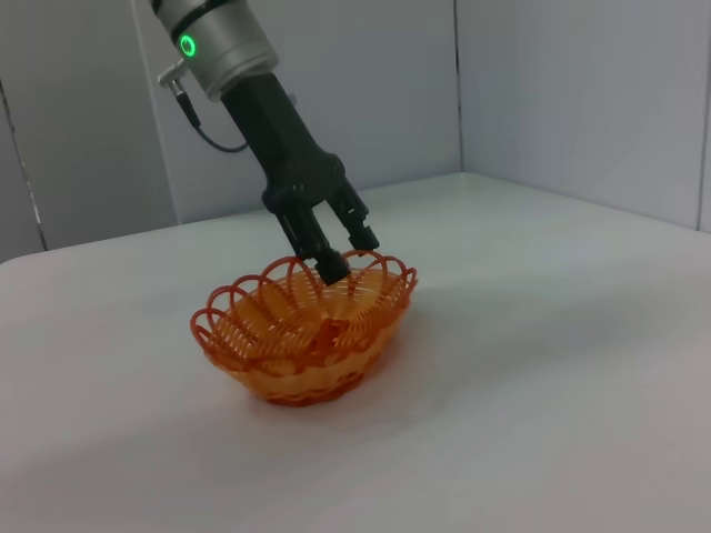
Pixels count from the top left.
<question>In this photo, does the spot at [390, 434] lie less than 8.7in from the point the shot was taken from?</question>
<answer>no</answer>
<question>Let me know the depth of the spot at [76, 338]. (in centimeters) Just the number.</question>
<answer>51</answer>
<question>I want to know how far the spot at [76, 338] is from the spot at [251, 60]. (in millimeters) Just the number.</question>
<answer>254</answer>
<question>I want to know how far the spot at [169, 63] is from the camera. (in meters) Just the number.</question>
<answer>0.80</answer>
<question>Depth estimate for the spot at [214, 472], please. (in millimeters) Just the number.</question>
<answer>333</answer>
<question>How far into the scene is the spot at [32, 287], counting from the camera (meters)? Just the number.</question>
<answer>0.65</answer>
